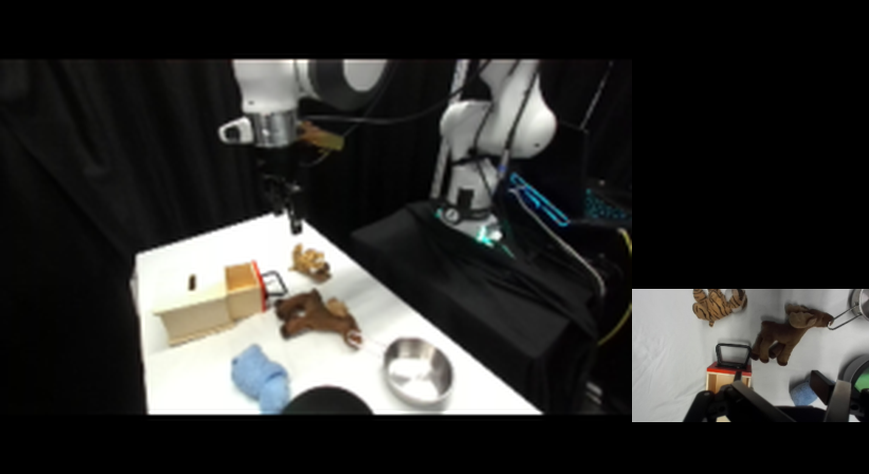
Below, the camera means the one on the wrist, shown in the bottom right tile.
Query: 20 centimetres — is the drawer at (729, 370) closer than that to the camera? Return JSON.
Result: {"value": false}
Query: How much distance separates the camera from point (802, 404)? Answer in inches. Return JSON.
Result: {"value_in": 15.3}
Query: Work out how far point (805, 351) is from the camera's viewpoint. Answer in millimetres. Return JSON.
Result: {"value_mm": 408}
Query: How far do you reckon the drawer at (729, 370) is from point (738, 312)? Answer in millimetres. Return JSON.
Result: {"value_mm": 174}
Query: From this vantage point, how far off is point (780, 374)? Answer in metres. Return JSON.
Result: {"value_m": 0.430}
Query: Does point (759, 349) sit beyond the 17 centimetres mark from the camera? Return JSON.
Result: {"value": true}
